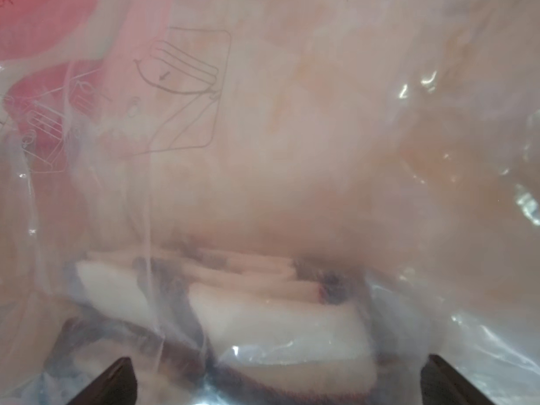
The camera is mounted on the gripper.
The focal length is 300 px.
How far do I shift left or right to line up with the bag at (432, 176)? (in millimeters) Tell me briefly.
Close to 57 millimeters to the right.
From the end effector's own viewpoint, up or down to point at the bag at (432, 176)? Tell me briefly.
Up, in the image.
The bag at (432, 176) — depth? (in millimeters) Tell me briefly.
About 106 millimeters.
